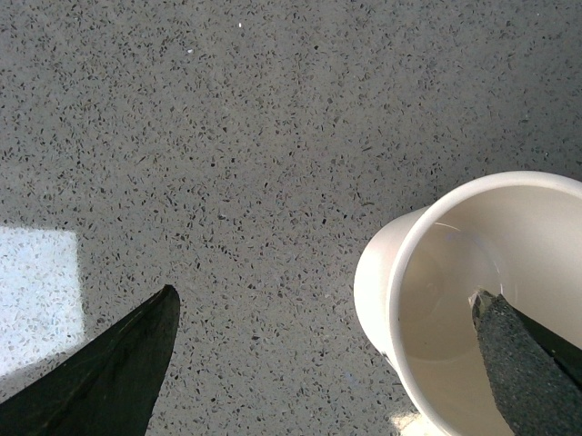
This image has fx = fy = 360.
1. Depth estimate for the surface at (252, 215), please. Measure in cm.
19.9 cm
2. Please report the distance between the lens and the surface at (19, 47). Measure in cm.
20.9 cm
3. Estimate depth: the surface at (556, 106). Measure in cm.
20.9 cm
